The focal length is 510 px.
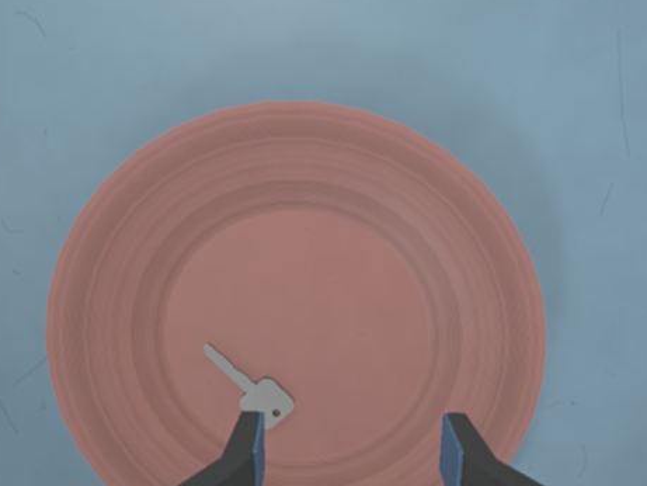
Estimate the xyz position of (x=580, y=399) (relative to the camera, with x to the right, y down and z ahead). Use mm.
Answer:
(122, 75, 248)

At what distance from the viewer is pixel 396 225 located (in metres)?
0.223

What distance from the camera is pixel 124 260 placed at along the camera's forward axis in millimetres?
222

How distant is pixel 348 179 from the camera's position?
0.216 metres

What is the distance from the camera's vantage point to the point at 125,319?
0.758 feet

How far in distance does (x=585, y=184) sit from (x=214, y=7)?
6.95 inches

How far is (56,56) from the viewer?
21.8 cm

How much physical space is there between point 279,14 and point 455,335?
0.158 m

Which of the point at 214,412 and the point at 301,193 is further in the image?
the point at 214,412

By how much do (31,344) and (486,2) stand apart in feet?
0.842

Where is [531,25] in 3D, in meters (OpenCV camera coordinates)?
(0.086, -0.090, 0.213)

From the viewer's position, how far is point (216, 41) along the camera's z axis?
0.216 meters

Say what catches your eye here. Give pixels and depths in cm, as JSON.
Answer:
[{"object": "key", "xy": [256, 392], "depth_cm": 24.1}, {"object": "plate", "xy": [298, 298], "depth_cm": 23.5}]

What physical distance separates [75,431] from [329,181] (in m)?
0.159

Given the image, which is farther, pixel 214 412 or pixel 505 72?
pixel 214 412

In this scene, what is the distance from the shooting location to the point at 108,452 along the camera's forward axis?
0.769 feet

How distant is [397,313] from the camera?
0.773 ft
